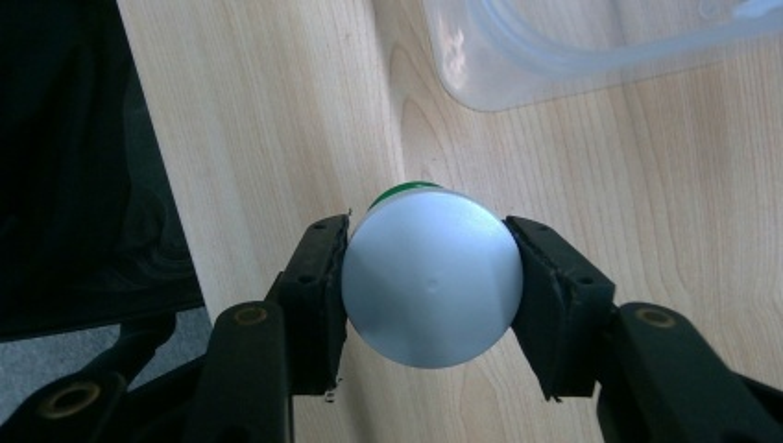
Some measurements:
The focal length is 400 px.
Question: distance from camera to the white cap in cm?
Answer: 8.3 cm

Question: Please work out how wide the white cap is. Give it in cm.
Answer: 3.8 cm

